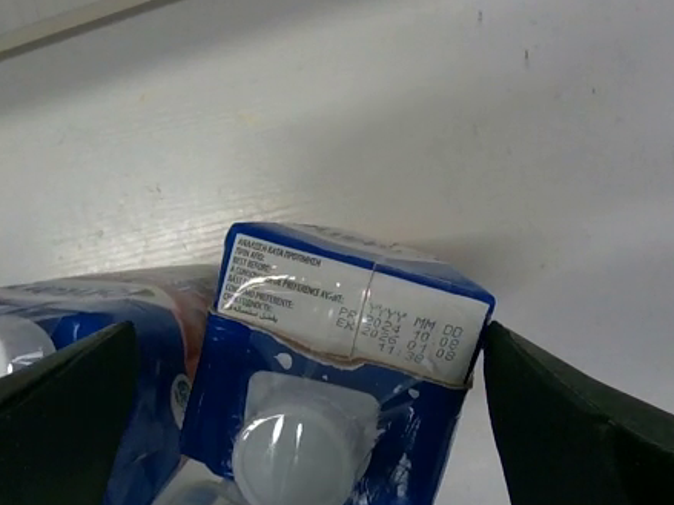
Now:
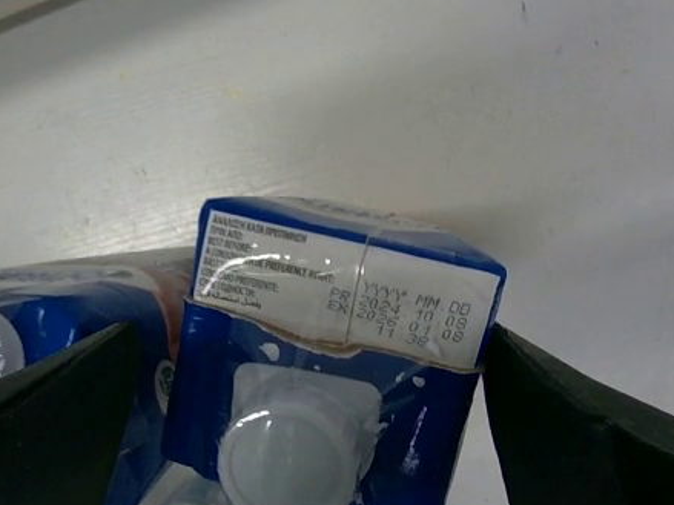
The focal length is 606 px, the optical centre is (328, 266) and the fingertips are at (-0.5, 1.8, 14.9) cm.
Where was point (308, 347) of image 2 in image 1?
[317, 359]
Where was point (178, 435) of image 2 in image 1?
[196, 434]
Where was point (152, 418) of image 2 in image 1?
[168, 426]
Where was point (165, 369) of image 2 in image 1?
[180, 382]
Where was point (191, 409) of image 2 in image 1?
[209, 411]
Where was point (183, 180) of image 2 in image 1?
[196, 199]
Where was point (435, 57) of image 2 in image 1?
[440, 96]
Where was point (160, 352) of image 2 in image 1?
[177, 366]
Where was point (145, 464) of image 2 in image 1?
[158, 467]
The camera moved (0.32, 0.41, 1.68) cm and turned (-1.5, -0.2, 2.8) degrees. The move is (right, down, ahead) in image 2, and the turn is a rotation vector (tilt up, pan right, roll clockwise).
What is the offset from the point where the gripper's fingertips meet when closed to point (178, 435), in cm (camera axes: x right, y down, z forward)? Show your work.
Match in image 1: (196, 434)
Lens distortion: small
Corrected for the turn = (196, 434) rotated by (1.5, 0.2, -2.8) degrees = (207, 423)
Disparity in x = 207 − 178 = 29 px
Pixels from centre = 207 − 328 = -121 px
Depth = (focal length × move right − pixels from centre × move ahead) / disparity = (606 × 0.32 − (-121) × 1.68) / 29 = (193.92 − (-203.28)) / 29 = 397.2 / 29 = 13.7 cm
Right of the camera = (x − centre x) × depth / focal length = (178 − 328) × 13.7 / 606 = -3.4 cm
Down from the camera = (y − centre y) × depth / focal length = (435 − 266) × 13.7 / 606 = 3.8 cm
Offset = (right, down, depth) − fingertips = (-3.4, 3.8, 13.7) − (-0.5, 1.8, 14.9) = (-2.9, 2.0, -1.2) cm
Is that point where the fingertips would close? maybe
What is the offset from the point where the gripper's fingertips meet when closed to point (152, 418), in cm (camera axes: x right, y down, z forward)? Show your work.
Match in image 1: (168, 426)
Lens distortion: small
Corrected for the turn = (168, 426) rotated by (1.5, 0.2, -2.8) degrees = (179, 417)
Disparity in x = 179 − 152 = 27 px
Pixels from centre = 179 − 328 = -149 px
Depth = (focal length × move right − pixels from centre × move ahead) / disparity = (606 × 0.32 − (-149) × 1.68) / 27 = (193.92 − (-250.32)) / 27 = 444.24 / 27 = 16.5 cm
Right of the camera = (x − centre x) × depth / focal length = (152 − 328) × 16.5 / 606 = -4.8 cm
Down from the camera = (y − centre y) × depth / focal length = (418 − 266) × 16.5 / 606 = 4.1 cm
Offset = (right, down, depth) − fingertips = (-4.8, 4.1, 16.5) − (-0.5, 1.8, 14.9) = (-4.3, 2.3, 1.6) cm
Is that point where the fingertips would close? no
